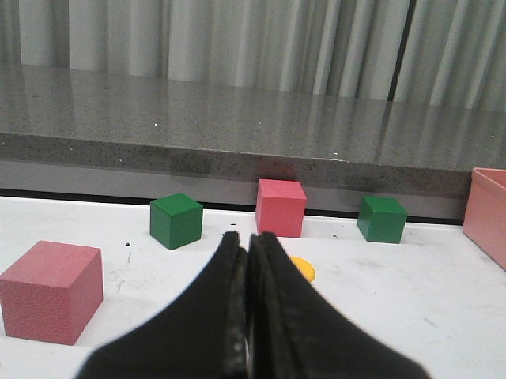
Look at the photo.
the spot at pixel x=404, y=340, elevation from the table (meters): 0.000
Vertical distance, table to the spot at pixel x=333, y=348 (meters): 0.225
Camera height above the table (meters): 0.272
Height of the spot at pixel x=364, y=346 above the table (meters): 0.225
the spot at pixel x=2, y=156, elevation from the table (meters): 0.058
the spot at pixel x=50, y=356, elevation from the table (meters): 0.000
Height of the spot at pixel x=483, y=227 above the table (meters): 0.034
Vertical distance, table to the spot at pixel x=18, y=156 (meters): 0.060
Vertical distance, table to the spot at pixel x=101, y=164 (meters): 0.057
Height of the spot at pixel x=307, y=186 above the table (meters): 0.049
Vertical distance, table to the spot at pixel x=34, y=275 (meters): 0.061
